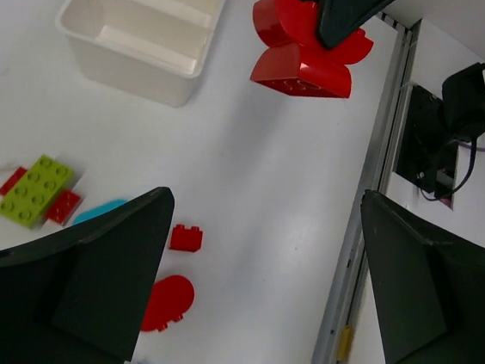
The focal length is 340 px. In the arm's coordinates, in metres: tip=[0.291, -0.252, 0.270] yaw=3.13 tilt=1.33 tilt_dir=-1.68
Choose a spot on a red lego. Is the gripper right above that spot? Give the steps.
Red lego: pixel (184, 239)
Where the gripper would land: (185, 266)
Gap right in the image ≈ -0.007 m
Gap up in the image ≈ 0.023 m
Image right, in the arm's axes = (cos(yaw), sin(yaw)) = (cos(3.13), sin(3.13)) = (-1.000, 0.012)
Image up, in the arm's axes = (-sin(yaw), cos(yaw)) = (-0.012, -1.000)
Move = gap right × image right + gap up × image up = -0.007 × (-1.000, 0.012) + 0.023 × (-0.012, -1.000) = (0.007, -0.023) m
Target = tip + move = (0.291, -0.252) + (0.007, -0.023) = (0.298, -0.275) m
Distance to move = √(0.007² + (-0.023)²) = 0.024 m
Lined up (within 0.02 m)? 0.024 ≥ 0.02, so no
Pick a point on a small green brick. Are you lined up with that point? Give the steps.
Small green brick: pixel (33, 194)
Where the gripper would land: (185, 266)
Gap right in the image ≈ -0.148 m
Gap up in the image ≈ 0.049 m
Image right, in the arm's axes = (cos(yaw), sin(yaw)) = (cos(3.13), sin(3.13)) = (-1.000, 0.012)
Image up, in the arm's axes = (-sin(yaw), cos(yaw)) = (-0.012, -1.000)
Move = gap right × image right + gap up × image up = -0.148 × (-1.000, 0.012) + 0.049 × (-0.012, -1.000) = (0.147, -0.051) m
Target = tip + move = (0.291, -0.252) + (0.147, -0.051) = (0.438, -0.303) m
Distance to move = √(0.147² + (-0.051)²) = 0.156 m
Lined up (within 0.02 m)? 0.156 ≥ 0.02, so no
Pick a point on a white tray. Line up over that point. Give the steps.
White tray: pixel (138, 15)
Where the gripper would land: (185, 266)
Gap right in the image ≈ -0.095 m
Gap up in the image ≈ 0.279 m
Image right, in the arm's axes = (cos(yaw), sin(yaw)) = (cos(3.13), sin(3.13)) = (-1.000, 0.012)
Image up, in the arm's axes = (-sin(yaw), cos(yaw)) = (-0.012, -1.000)
Move = gap right × image right + gap up × image up = -0.095 × (-1.000, 0.012) + 0.279 × (-0.012, -1.000) = (0.092, -0.280) m
Target = tip + move = (0.291, -0.252) + (0.092, -0.280) = (0.383, -0.532) m
Distance to move = √(0.092² + (-0.280)²) = 0.295 m
Already lined up (within 0.02 m)? 0.295 ≥ 0.02, so no
